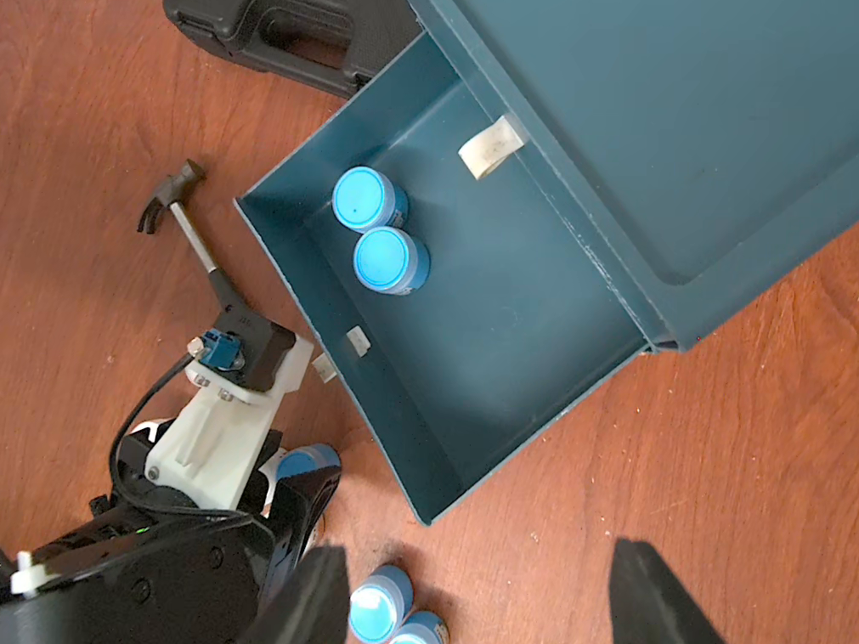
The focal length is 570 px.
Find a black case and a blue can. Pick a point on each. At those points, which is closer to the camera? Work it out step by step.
Black case: pixel (286, 0), depth ≈ 40.1 cm
Blue can: pixel (371, 206), depth ≈ 32.7 cm
Comparison: 32.7 < 40.1
Answer: blue can
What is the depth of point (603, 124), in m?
0.18
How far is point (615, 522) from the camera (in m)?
0.36
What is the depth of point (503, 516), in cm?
37.6
